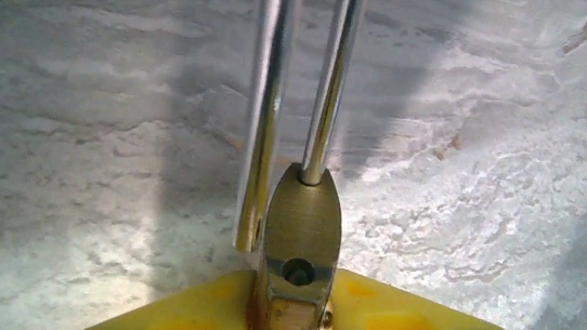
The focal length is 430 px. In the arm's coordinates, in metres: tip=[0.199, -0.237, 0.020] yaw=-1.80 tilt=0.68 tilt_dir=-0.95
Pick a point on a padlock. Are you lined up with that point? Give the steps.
Padlock: pixel (297, 247)
Where the gripper would land if lowered straight down: (272, 284)
Error right in the picture ≈ -0.010 m (measured parallel to the ground, though from here the point appears right of the landing spot)
Error up in the picture ≈ 0.015 m
Picture right, in the arm's axes = (cos(yaw), sin(yaw)) = (cos(-1.80), sin(-1.80)) = (-0.227, -0.974)
Picture up, in the arm's axes = (-sin(yaw), cos(yaw)) = (0.974, -0.227)
Move = error right * picture right + error up * picture up = -0.010 * (-0.227, -0.974) + 0.015 * (0.974, -0.227) = (0.017, 0.006) m
Target = tip + move = (0.199, -0.237) + (0.017, 0.006) = (0.216, -0.231) m
Distance to move = sqrt(0.017^2 + 0.006^2) = 0.018 m
Lined up (within 0.02 m)? 0.018 < 0.02, so yes
